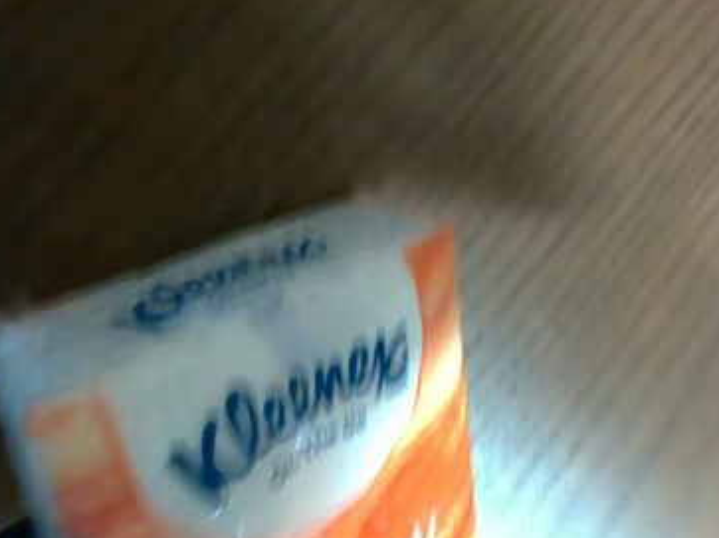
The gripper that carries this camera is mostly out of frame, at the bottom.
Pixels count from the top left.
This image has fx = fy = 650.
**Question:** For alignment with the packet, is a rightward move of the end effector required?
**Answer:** No

